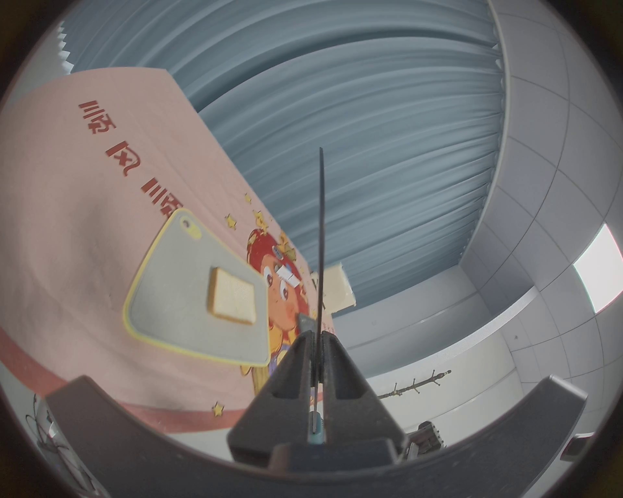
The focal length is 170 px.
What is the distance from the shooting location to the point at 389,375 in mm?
1293

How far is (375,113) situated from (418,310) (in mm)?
2920

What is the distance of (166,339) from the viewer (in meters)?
0.137

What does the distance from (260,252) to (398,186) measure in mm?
1259

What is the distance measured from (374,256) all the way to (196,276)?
72.82 inches

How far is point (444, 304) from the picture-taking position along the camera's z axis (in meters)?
2.338

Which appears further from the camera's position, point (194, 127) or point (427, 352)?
point (427, 352)

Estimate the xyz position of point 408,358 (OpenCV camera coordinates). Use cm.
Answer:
(153.7, 173.1, 212.4)

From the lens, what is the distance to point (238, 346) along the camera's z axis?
0.235 metres

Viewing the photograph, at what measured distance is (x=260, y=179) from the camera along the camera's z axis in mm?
1011

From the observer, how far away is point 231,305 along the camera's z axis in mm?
247

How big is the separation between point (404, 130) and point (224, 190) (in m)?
1.172

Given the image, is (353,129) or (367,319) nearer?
(353,129)

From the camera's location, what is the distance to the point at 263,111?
70.7 centimetres

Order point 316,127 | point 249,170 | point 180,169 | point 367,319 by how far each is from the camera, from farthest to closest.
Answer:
point 367,319, point 249,170, point 316,127, point 180,169

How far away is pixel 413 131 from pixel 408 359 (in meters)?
2.942

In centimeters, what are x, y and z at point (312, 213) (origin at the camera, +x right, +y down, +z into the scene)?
(1.4, -26.9, 128.3)

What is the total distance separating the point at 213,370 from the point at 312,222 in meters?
1.241

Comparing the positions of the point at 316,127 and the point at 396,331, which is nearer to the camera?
the point at 316,127

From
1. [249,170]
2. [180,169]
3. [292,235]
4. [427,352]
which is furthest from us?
[427,352]

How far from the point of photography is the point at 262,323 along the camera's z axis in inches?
12.67

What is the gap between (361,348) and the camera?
253.3cm

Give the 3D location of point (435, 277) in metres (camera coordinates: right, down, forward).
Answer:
(2.303, 0.529, 2.655)
